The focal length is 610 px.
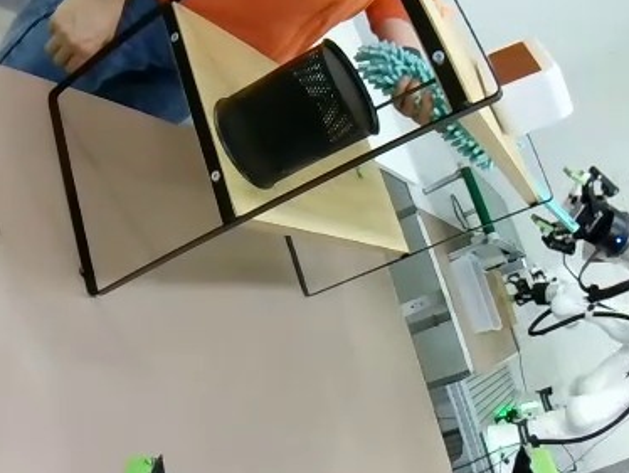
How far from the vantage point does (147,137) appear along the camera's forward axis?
0.77m

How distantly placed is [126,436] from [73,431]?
6.3 centimetres

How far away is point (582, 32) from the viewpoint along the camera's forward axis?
287.4 centimetres

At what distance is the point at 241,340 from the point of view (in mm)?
752

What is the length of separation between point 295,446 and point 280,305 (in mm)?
226

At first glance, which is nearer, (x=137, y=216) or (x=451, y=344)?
(x=137, y=216)

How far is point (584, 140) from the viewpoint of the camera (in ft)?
10.01

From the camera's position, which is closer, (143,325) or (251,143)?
(251,143)

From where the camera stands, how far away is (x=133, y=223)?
652 millimetres

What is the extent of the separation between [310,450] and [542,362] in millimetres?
2239

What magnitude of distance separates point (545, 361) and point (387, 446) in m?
1.97

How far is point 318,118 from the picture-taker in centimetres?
41.6

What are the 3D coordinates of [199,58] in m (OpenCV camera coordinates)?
(-0.087, -0.140, 0.452)

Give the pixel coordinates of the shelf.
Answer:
[369, 197]

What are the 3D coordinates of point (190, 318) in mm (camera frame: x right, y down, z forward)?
(-140, 92, 671)

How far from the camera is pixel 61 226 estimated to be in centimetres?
54.2

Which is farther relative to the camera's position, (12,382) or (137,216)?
(137,216)

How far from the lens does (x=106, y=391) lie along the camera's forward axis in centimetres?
49.9
